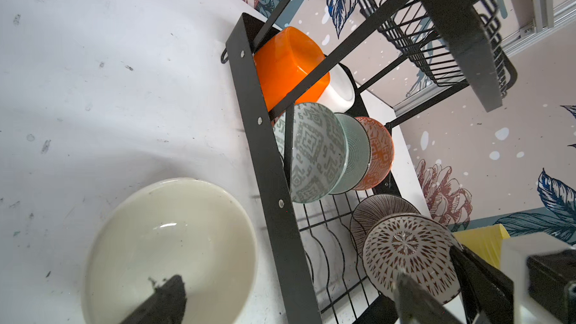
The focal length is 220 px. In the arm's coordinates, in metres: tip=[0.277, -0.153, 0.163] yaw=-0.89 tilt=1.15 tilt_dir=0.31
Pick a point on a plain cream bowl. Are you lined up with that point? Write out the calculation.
Plain cream bowl: at (179, 228)
Where the gripper would land if it went straight down: (179, 295)
Error right in the image ≈ -0.015 m
Error up in the image ≈ 0.053 m
Image right, in the arm's axes = (cos(yaw), sin(yaw)) = (cos(-0.89), sin(-0.89)) = (0.629, -0.777)
Image up, in the arm's axes = (-sin(yaw), cos(yaw)) = (0.777, 0.629)
Move = error right × image right + error up × image up = -0.015 × (0.629, -0.777) + 0.053 × (0.777, 0.629) = (0.032, 0.045) m
Target = tip + move = (0.277, -0.153) + (0.032, 0.045) = (0.309, -0.108) m
Length of the move = √(0.032² + 0.045²) = 0.055 m
Lined up (within 0.02 m)? 0.055 ≥ 0.02, so no
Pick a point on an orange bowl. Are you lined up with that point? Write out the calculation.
Orange bowl: at (291, 54)
Where the gripper would land if it went straight down: (179, 295)
Error right in the image ≈ 0.043 m
Error up in the image ≈ 0.246 m
Image right, in the arm's axes = (cos(yaw), sin(yaw)) = (cos(-0.89), sin(-0.89)) = (0.629, -0.777)
Image up, in the arm's axes = (-sin(yaw), cos(yaw)) = (0.777, 0.629)
Move = error right × image right + error up × image up = 0.043 × (0.629, -0.777) + 0.246 × (0.777, 0.629) = (0.218, 0.121) m
Target = tip + move = (0.277, -0.153) + (0.218, 0.121) = (0.495, -0.032) m
Length of the move = √(0.218² + 0.121²) = 0.249 m
Lined up (within 0.02 m)? 0.249 ≥ 0.02, so no
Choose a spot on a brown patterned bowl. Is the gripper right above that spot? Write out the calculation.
Brown patterned bowl: at (408, 243)
Where the gripper would land if it went straight down: (179, 295)
Error right in the image ≈ 0.262 m
Error up in the image ≈ 0.059 m
Image right, in the arm's axes = (cos(yaw), sin(yaw)) = (cos(-0.89), sin(-0.89)) = (0.629, -0.777)
Image up, in the arm's axes = (-sin(yaw), cos(yaw)) = (0.777, 0.629)
Move = error right × image right + error up × image up = 0.262 × (0.629, -0.777) + 0.059 × (0.777, 0.629) = (0.211, -0.166) m
Target = tip + move = (0.277, -0.153) + (0.211, -0.166) = (0.488, -0.319) m
Length of the move = √(0.211² + (-0.166)²) = 0.268 m
Lined up (within 0.02 m)? 0.268 ≥ 0.02, so no
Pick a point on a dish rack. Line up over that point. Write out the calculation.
Dish rack: at (442, 16)
Where the gripper would land if it went straight down: (179, 295)
Error right in the image ≈ 0.052 m
Error up in the image ≈ 0.136 m
Image right, in the arm's axes = (cos(yaw), sin(yaw)) = (cos(-0.89), sin(-0.89)) = (0.629, -0.777)
Image up, in the arm's axes = (-sin(yaw), cos(yaw)) = (0.777, 0.629)
Move = error right × image right + error up × image up = 0.052 × (0.629, -0.777) + 0.136 × (0.777, 0.629) = (0.138, 0.045) m
Target = tip + move = (0.277, -0.153) + (0.138, 0.045) = (0.415, -0.108) m
Length of the move = √(0.138² + 0.045²) = 0.145 m
Lined up to begin with (within 0.02 m)? 0.145 ≥ 0.02, so no
